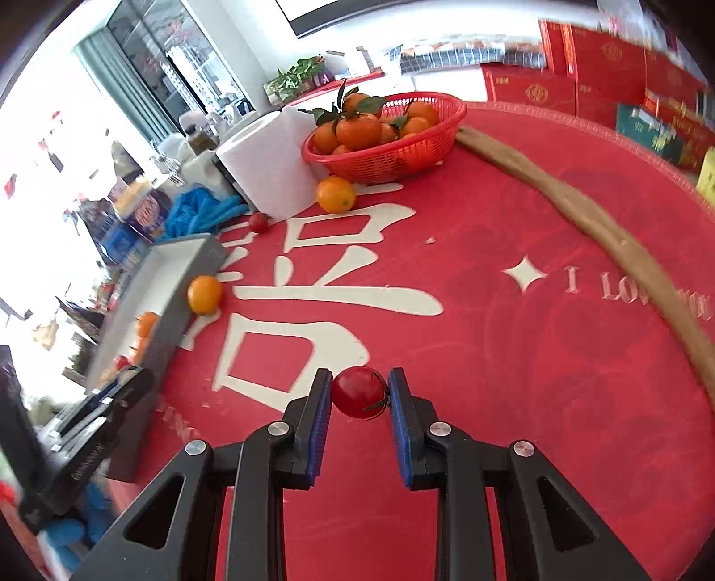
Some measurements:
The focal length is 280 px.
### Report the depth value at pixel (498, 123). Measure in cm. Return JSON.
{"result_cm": 22.1}

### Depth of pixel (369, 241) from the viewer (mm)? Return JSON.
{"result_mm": 185}

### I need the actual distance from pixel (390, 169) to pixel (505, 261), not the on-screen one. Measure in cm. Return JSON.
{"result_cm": 11.2}

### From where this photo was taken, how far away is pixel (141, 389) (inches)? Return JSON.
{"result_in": 5.9}

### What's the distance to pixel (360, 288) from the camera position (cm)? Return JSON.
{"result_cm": 16.6}

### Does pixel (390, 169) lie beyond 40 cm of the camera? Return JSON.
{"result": false}

